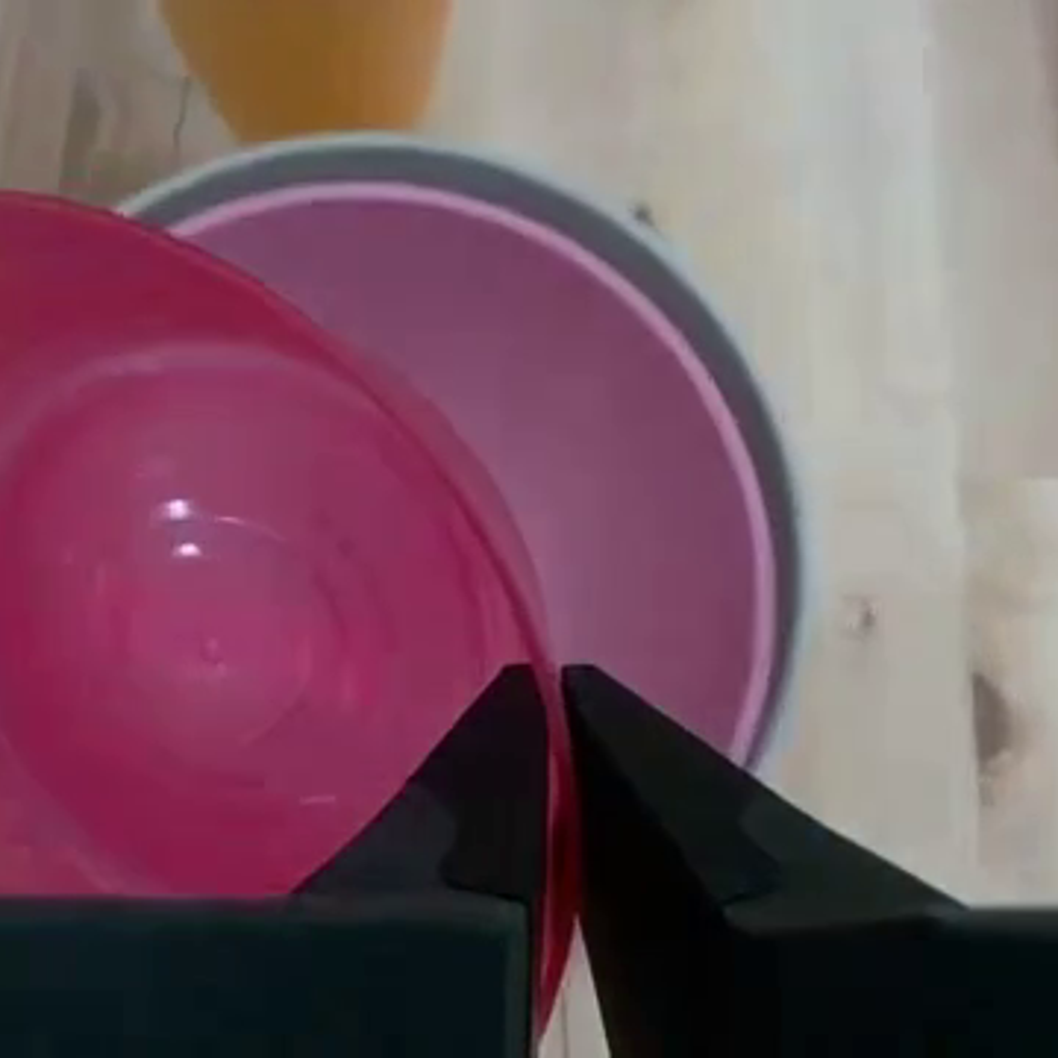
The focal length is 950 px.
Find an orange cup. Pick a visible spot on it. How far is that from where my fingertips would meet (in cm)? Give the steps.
Where the fingertips would meet: pixel (552, 700), depth ≈ 10.9 cm
Orange cup: pixel (307, 63), depth ≈ 20.6 cm
Forward = object depth - fingertip depth = 20.6 - 10.9 = 9.7 cm
Right of the fingertips ≈ -4.4 cm
Down from the fingertips ≈ -12.2 cm
Distance = √(forward² + right² + down²) = √(9.7² + (-4.4)² + (-12.2)²) = 16.2 cm
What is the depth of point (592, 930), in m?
0.088
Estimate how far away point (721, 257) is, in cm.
28.2
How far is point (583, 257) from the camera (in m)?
0.176
